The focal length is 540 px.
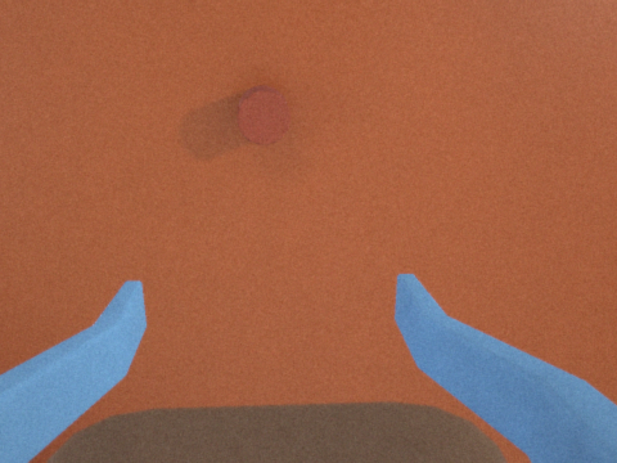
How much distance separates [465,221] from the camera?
1.584 feet

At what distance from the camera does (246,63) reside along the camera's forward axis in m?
0.412

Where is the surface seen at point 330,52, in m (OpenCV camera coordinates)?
(0.017, -0.138, 0.415)

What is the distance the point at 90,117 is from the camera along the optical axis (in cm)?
41.4

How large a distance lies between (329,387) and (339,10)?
347mm

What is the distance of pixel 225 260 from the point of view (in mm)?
473

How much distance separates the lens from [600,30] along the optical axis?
1.415 feet

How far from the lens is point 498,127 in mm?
453

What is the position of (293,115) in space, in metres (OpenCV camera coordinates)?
(-0.012, -0.093, 0.431)

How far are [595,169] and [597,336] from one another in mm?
175

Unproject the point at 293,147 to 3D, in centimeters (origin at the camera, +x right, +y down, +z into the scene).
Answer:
(-1.2, -6.9, 44.1)

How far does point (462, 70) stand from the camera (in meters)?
0.432

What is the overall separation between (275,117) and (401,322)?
0.277 m

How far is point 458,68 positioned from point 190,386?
1.230ft

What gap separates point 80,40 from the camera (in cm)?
39.3

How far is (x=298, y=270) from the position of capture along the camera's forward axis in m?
0.485
